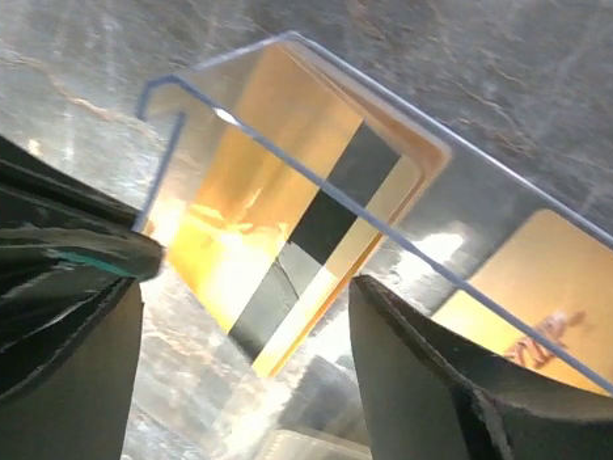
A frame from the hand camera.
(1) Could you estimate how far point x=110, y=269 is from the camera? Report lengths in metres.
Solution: 0.147 m
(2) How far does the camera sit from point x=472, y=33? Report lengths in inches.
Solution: 5.6 in
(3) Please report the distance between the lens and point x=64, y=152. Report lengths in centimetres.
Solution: 20.8 cm
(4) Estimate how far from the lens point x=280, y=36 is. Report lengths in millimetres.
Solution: 158 mm
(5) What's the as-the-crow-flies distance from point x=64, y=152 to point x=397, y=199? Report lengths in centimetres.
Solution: 12.7 cm
